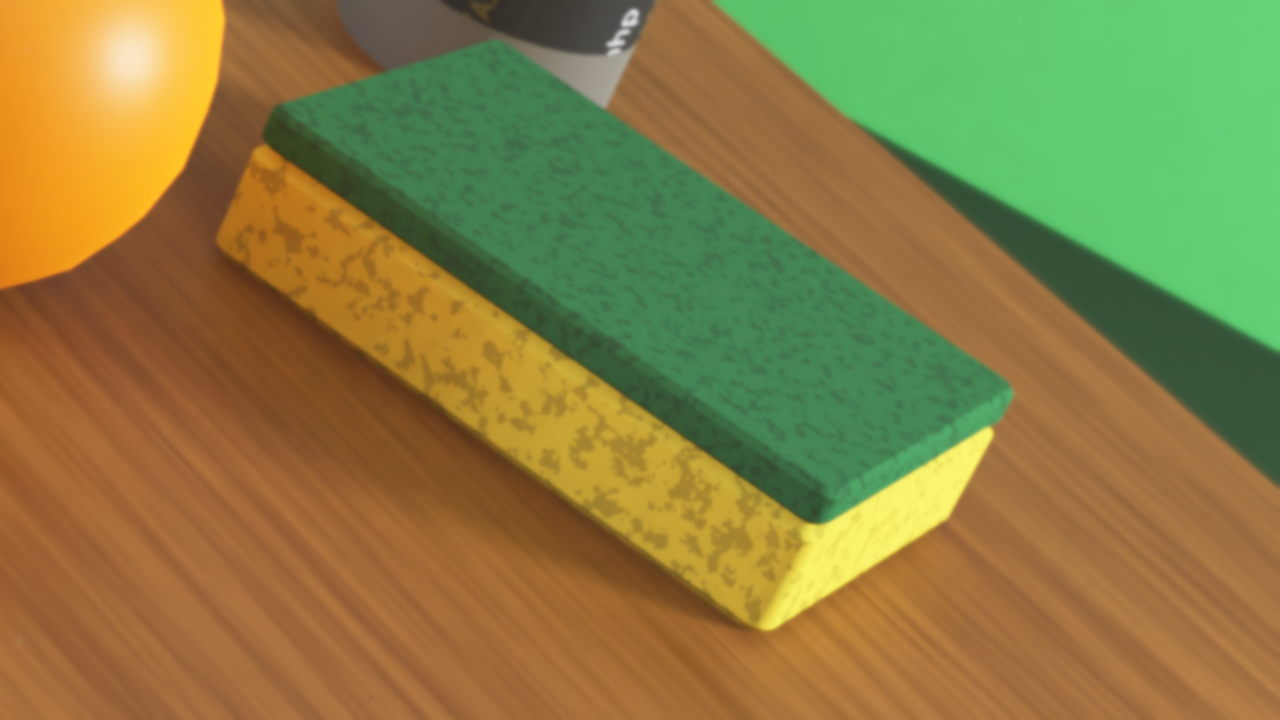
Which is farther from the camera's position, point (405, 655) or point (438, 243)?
point (438, 243)

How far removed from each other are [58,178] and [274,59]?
0.450 feet

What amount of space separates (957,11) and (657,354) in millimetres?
968

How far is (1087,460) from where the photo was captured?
1.979 ft

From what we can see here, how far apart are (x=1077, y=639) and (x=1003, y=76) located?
0.93 m

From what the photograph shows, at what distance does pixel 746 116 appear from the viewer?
0.66 meters

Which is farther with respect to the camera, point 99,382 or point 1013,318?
point 1013,318

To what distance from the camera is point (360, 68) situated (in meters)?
0.61

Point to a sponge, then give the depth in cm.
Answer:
[614,325], 51.5 cm

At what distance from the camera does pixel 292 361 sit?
0.52 meters

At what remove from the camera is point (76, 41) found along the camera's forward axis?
46.2 centimetres

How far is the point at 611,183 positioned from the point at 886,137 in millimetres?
944

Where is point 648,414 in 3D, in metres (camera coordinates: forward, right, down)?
(0.512, 0.001, 0.007)

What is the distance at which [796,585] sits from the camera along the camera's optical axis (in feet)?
1.67

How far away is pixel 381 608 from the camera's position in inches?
18.87

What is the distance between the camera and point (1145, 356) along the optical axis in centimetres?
141.7

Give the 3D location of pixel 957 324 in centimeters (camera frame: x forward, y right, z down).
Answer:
(62.6, 5.1, -0.6)

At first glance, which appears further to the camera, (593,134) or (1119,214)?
(1119,214)
